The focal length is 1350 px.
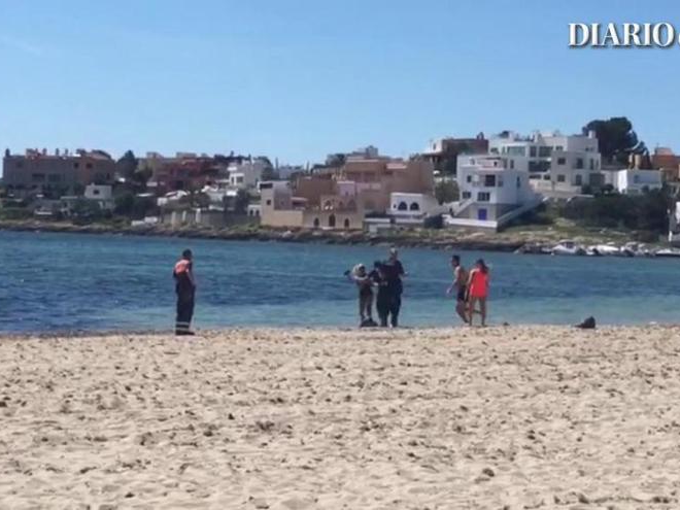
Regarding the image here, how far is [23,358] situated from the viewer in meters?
15.5

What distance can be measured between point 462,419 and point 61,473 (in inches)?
148

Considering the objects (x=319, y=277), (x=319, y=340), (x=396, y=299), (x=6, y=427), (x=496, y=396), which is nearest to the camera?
(x=6, y=427)

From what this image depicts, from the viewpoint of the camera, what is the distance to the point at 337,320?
29.6m

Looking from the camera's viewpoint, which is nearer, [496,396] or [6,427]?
[6,427]

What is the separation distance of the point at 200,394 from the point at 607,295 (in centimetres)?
3745

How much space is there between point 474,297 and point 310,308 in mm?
11456

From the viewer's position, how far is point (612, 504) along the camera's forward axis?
8139mm

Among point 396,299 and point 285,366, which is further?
point 396,299

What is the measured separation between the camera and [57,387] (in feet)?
42.1

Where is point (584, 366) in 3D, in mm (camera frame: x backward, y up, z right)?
(-15425, -1279, 2812)

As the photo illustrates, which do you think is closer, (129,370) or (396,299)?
(129,370)

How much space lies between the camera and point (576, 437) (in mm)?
10511

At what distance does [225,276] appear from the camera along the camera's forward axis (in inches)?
2170

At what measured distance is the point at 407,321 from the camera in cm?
2909

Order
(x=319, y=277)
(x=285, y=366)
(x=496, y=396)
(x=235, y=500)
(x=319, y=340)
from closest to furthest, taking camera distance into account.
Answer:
(x=235, y=500) < (x=496, y=396) < (x=285, y=366) < (x=319, y=340) < (x=319, y=277)

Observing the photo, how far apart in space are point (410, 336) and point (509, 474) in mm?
11092

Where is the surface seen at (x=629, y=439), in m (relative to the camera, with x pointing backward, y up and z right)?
(-10.45, -1.44, 2.25)

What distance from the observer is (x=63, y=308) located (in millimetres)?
33302

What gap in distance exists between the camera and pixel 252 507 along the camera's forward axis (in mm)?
8033

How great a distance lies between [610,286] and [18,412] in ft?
155

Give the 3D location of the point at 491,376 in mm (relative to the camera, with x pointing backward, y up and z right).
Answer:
(-14351, -1299, 1623)

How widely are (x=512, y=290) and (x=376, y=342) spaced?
105ft
